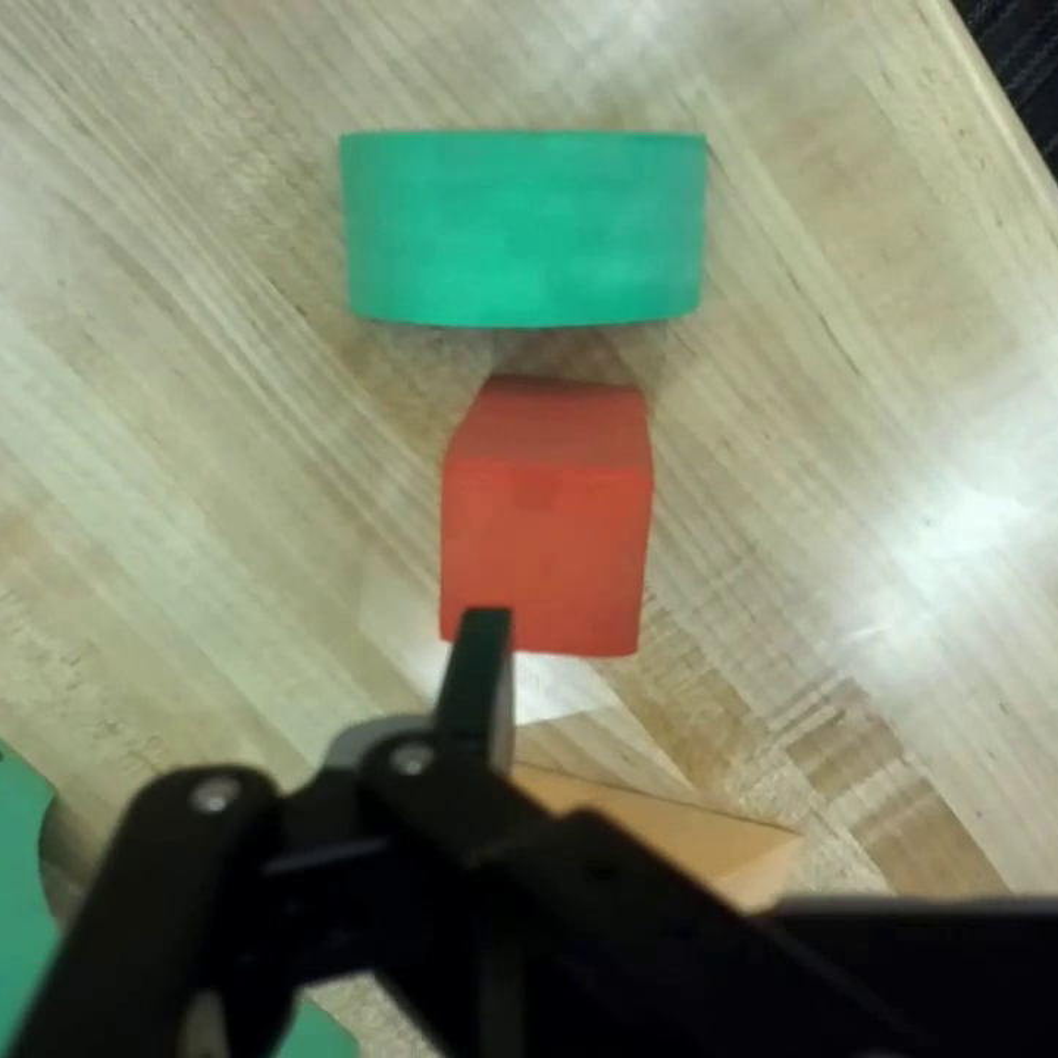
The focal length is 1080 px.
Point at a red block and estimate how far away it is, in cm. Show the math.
Position in the image: (547, 482)
Edges: (443, 504), (649, 526)
Size in the image = sqrt((649 - 443)^2 + (526 - 504)^2) = 207 px
True size ≈ 3.6 cm
Distance from the camera = focal length * true size / size in the image = 1080 * 3.6 / 207 = 18.8 cm
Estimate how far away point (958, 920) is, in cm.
9.3
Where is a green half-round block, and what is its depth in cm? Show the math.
Position in the image: (522, 229)
Edges: (346, 229), (703, 229)
Size in the image = 703 - 346 = 357 px
True size ≈ 7.6 cm
Distance from the camera = focal length * true size / size in the image = 1080 * 7.6 / 357 = 23.0 cm
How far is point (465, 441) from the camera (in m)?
0.196
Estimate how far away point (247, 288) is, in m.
0.253
